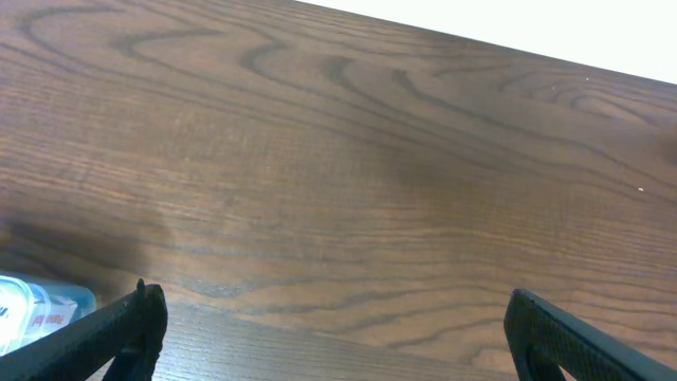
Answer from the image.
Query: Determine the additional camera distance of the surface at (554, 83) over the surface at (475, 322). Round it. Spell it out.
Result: Eight centimetres
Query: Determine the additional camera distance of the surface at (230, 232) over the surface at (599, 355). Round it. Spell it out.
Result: Twenty-six centimetres
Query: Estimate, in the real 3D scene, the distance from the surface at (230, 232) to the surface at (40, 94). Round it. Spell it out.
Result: Twenty-four centimetres
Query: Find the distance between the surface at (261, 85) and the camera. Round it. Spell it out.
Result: Thirty-seven centimetres
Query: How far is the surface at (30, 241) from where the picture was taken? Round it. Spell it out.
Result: Thirty-one centimetres
